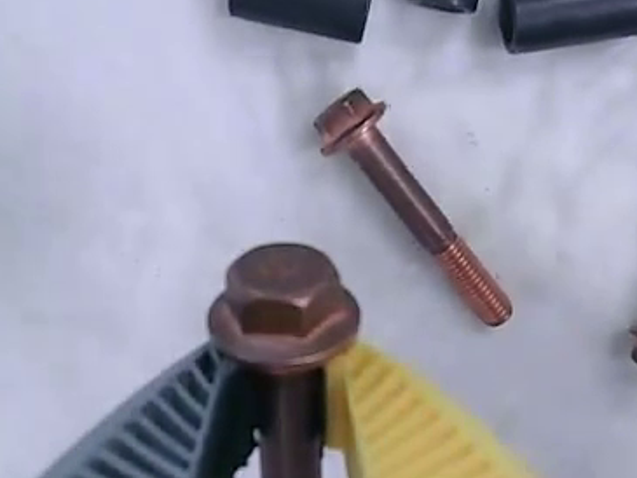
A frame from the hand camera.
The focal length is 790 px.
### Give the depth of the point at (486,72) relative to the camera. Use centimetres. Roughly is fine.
It's about 21 cm away.

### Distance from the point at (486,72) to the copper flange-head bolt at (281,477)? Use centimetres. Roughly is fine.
Just about 13 cm.

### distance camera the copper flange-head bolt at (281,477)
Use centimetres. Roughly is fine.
Close to 12 cm.

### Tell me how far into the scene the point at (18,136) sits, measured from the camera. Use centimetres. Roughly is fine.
About 21 cm from the camera.

